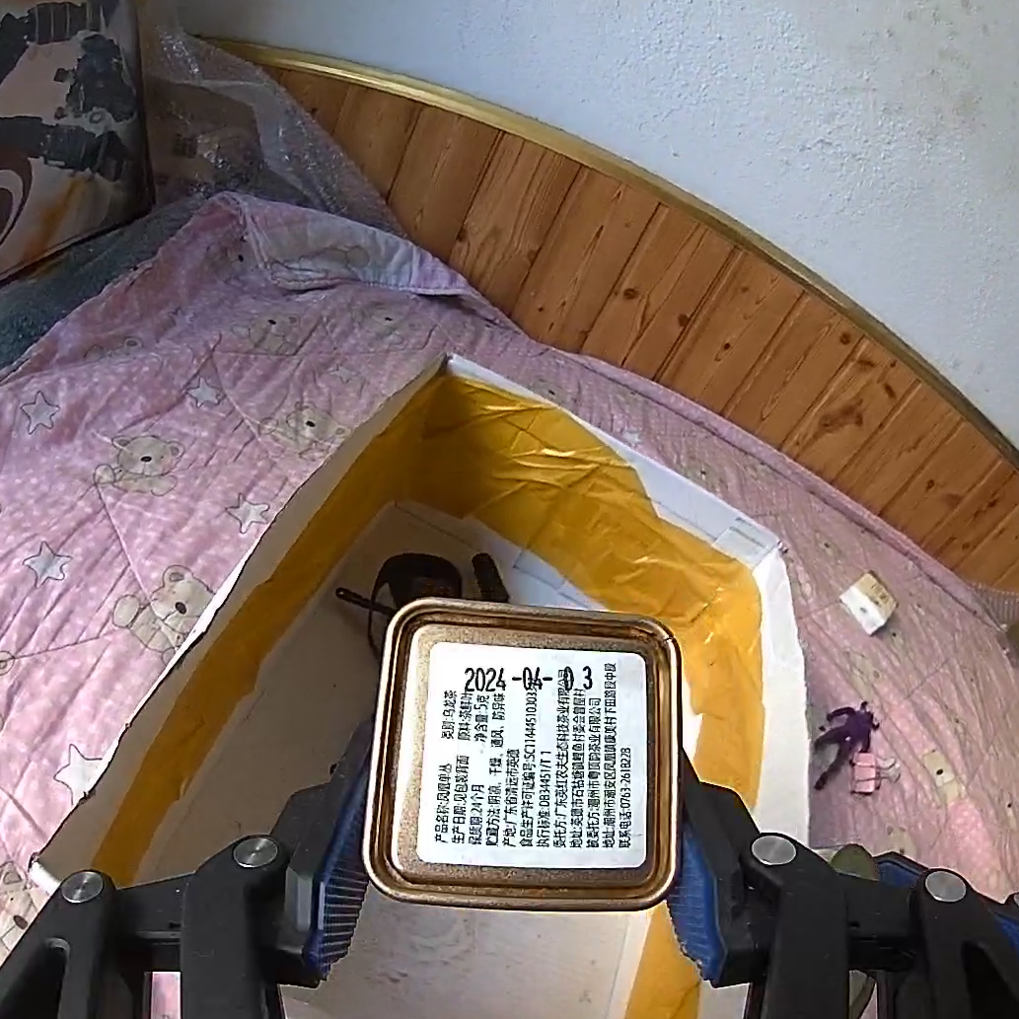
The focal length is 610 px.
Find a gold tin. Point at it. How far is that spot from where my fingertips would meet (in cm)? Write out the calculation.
Where the fingertips would meet: at (511, 735), depth ≈ 13.1 cm
Gold tin: at (526, 729), depth ≈ 8.8 cm
Forward = object depth − fingertip depth = 8.8 − 13.1 = -4.3 cm
Right of the fingertips ≈ 0.2 cm
Down from the fingertips ≈ -1.2 cm
Distance = √(forward² + right² + down²) = √((-4.3)² + 0.2² + (-1.2)²) = 4.5 cm
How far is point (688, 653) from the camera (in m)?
0.385
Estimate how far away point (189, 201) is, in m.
0.475
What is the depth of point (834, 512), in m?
0.701
